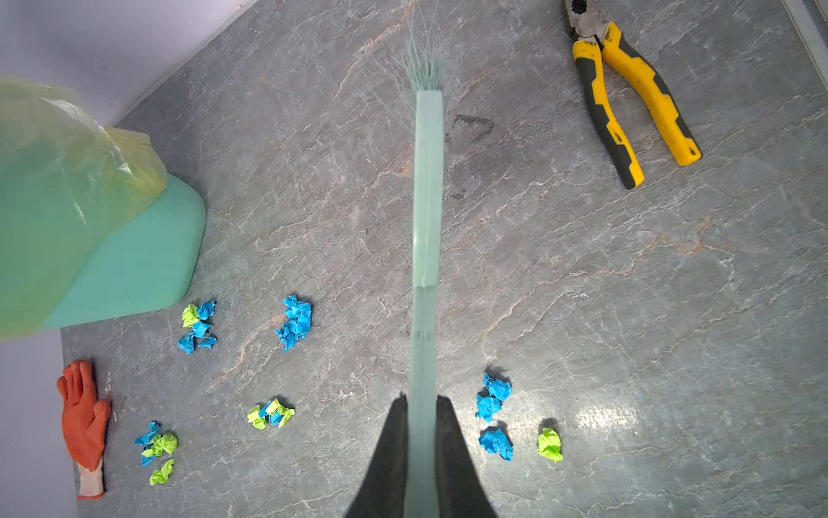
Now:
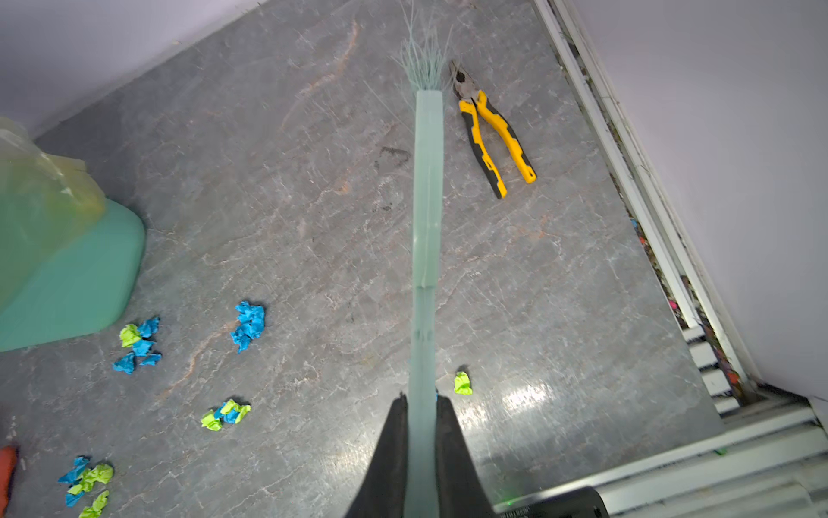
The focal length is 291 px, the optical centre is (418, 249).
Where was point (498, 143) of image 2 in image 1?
[632, 104]
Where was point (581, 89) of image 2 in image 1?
[794, 9]
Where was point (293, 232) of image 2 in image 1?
[345, 221]
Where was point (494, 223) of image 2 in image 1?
[617, 224]
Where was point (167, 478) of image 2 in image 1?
[219, 462]
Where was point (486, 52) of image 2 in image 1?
out of view
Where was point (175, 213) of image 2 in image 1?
[231, 194]
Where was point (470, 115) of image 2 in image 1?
[591, 63]
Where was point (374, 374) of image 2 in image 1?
hidden
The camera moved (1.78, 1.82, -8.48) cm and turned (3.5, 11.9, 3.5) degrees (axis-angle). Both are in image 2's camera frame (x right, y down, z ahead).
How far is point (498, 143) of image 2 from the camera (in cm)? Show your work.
Match in image 1: (632, 104)
Lens distortion: small, but non-square pixels can throw off triangulation
Estimated depth ≈ 36.3 cm
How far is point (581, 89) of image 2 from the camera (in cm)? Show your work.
Match in image 1: (794, 9)
Lens distortion: small, but non-square pixels can throw off triangulation
Estimated depth ≈ 35.7 cm
